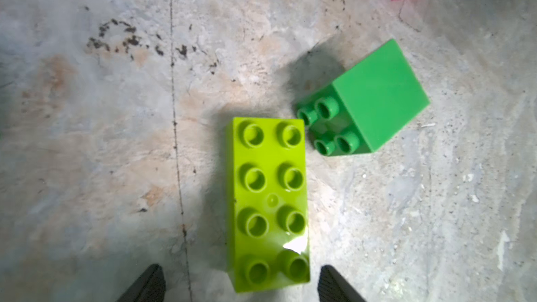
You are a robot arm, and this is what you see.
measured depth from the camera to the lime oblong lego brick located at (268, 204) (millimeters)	93
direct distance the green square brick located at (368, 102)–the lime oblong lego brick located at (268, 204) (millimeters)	57
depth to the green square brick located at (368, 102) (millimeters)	96
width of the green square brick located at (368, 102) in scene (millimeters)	32
